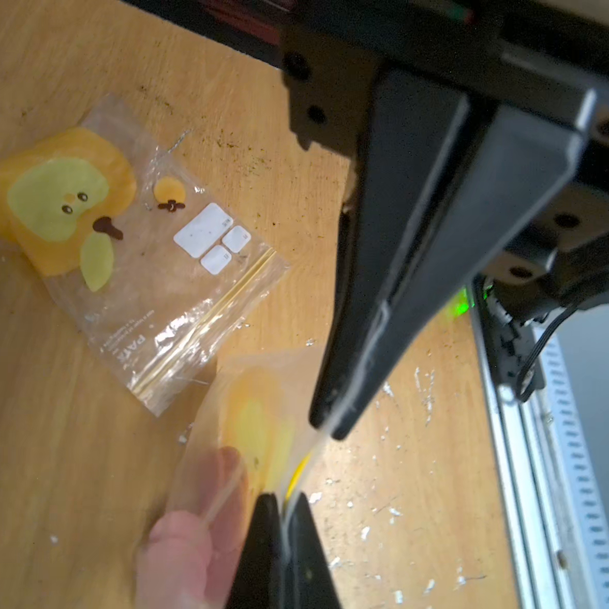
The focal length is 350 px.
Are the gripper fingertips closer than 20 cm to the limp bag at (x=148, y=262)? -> no
